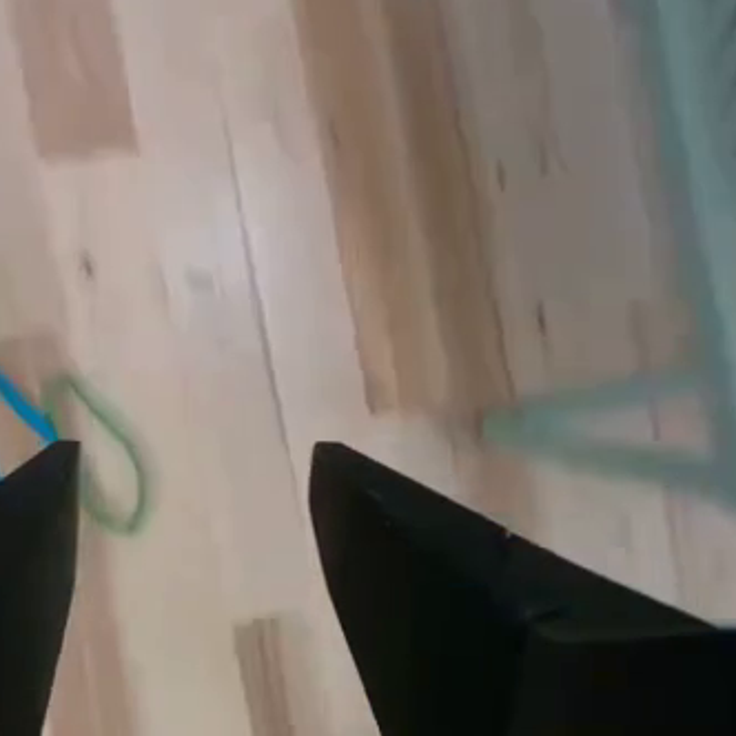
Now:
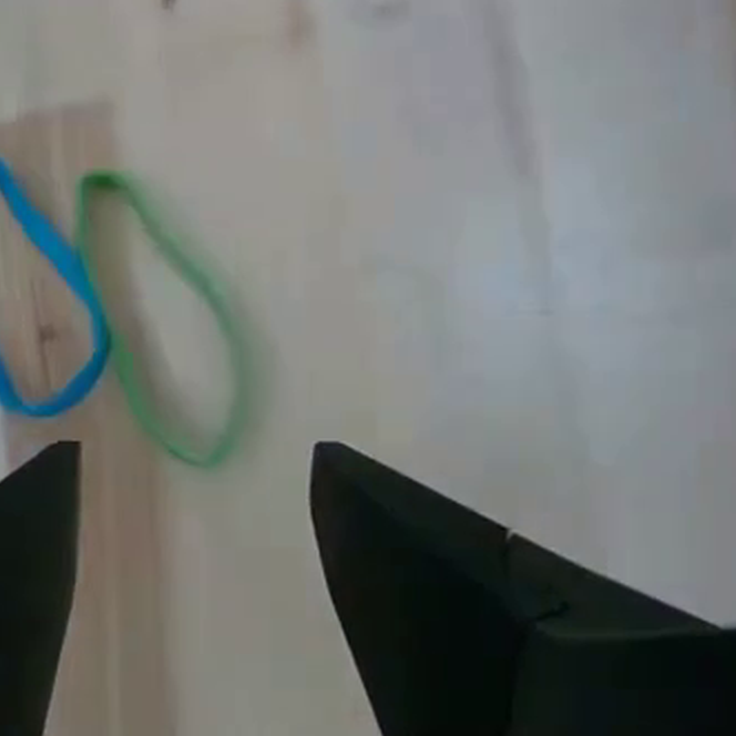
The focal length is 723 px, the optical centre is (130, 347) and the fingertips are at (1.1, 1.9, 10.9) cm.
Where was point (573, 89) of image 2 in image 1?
[289, 329]
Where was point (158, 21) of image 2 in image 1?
[84, 286]
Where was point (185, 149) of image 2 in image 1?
[105, 362]
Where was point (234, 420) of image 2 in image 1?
[141, 506]
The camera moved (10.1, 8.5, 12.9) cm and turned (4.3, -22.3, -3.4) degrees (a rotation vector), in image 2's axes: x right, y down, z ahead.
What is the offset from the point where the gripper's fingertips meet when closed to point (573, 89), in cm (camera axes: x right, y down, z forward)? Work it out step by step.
In image 1: (289, 329)
Lens distortion: small
Corrected for the turn = (289, 329) rotated by (-4.3, 22.3, 3.4) degrees = (630, 407)
Disparity in y = 407 - 89 = 318 px
Pixels from centre = 407 - 347 = 60 px
Depth = (focal length * move down - pixels from centre * move ahead) / disparity = (723 * 8.5 - 60 * 12.9) / 318 = (6145.5 - 774) / 318 = 5371.5 / 318 = 16.9 cm
Right of the camera ~ 10.5 cm
Down from the camera ~ -6.1 cm
Offset = (right, down, depth) - fingertips = (10.5, -6.1, 16.9) - (1.1, 1.9, 10.9) = (9.4, -8.0, 6.0) cm
Between the fingers? no
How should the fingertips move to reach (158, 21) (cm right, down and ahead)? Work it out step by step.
In image 1: (84, 286)
Lens distortion: small
Corrected for the turn = (84, 286) rotated by (-4.3, 22.3, 3.4) degrees = (376, 345)
Disparity in y = 345 - 21 = 324 px
Pixels from centre = 345 - 347 = -2 px
Depth = (focal length * move down - pixels from centre * move ahead) / disparity = (723 * 8.5 - (-2) * 12.9) / 324 = (6145.5 - (-25.8)) / 324 = 6171.3 / 324 = 19.0 cm
Right of the camera = (x - centre x) * depth / focal length = (158 - 130) * 19.0 / 723 = 0.7 cm
Down from the camera = (y - centre y) * depth / focal length = (21 - 347) * 19.0 / 723 = -8.6 cm
Offset = (right, down, depth) - fingertips = (0.7, -8.6, 19.0) - (1.1, 1.9, 10.9) = (-0.4, -10.5, 8.1) cm
Between the fingers? no
